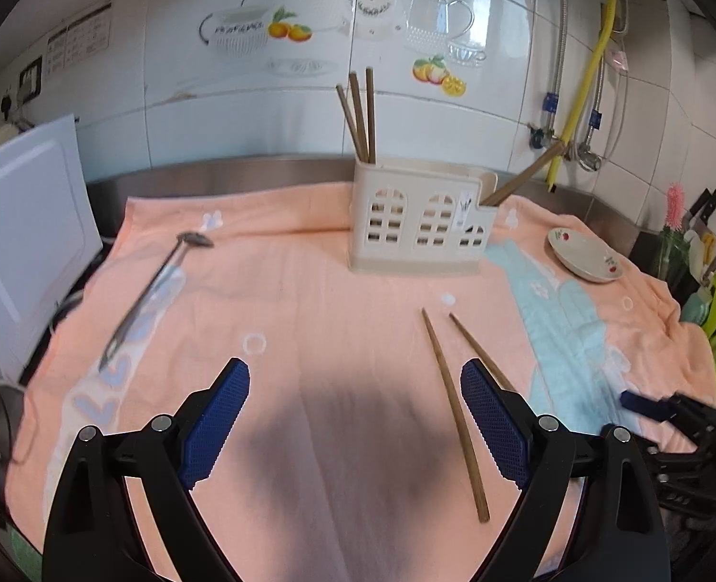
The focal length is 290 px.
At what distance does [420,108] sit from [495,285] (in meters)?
0.303

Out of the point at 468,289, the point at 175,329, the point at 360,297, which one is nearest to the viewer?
the point at 175,329

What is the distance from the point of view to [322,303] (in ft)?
1.074

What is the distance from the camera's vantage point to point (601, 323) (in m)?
0.334

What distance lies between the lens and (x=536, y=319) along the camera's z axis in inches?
13.37

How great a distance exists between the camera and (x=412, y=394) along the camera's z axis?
24.8cm

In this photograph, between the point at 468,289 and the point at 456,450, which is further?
the point at 468,289

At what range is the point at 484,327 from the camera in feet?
1.060

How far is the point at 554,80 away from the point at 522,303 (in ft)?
1.398

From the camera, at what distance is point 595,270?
0.442m

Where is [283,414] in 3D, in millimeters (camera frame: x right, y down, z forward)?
(-60, 101, 220)

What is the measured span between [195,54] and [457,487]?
0.596 m

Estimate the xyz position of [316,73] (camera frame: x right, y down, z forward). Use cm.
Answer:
(-6.0, -31.8, 34.2)

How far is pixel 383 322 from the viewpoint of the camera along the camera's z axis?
31.5 centimetres

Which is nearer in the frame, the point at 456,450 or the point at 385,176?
the point at 456,450

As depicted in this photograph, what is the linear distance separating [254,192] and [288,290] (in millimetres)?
191

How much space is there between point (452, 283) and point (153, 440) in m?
0.377

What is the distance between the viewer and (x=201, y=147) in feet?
1.234

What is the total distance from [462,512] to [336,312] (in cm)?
23.5

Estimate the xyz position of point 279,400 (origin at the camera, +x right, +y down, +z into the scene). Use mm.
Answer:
(-65, 92, 230)

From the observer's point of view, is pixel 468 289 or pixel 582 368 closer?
pixel 582 368

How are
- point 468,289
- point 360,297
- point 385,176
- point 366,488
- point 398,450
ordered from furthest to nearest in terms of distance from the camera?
1. point 468,289
2. point 360,297
3. point 385,176
4. point 398,450
5. point 366,488

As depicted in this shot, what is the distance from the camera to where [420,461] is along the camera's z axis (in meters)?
0.198
